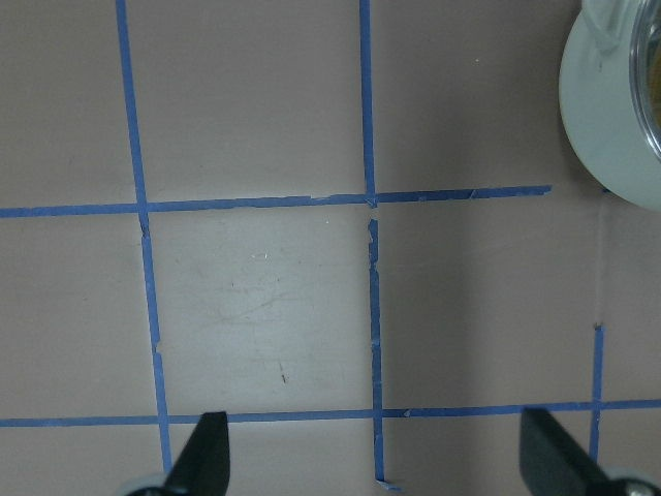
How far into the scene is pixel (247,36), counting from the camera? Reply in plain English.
Pixel (247,36) is at a depth of 478 millimeters.
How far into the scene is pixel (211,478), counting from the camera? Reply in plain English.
Pixel (211,478) is at a depth of 126 millimeters.
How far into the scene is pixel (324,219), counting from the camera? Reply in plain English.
Pixel (324,219) is at a depth of 506 millimeters.
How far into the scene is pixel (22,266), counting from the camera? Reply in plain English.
Pixel (22,266) is at a depth of 520 millimeters.
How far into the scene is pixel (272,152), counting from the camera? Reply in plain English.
Pixel (272,152) is at a depth of 496 millimeters.
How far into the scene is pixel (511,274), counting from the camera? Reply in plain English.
Pixel (511,274) is at a depth of 511 millimeters.
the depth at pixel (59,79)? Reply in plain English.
By my estimate, pixel (59,79) is 487 millimeters from the camera.
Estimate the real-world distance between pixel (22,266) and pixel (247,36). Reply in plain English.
Pixel (22,266) and pixel (247,36) are 346 millimeters apart.
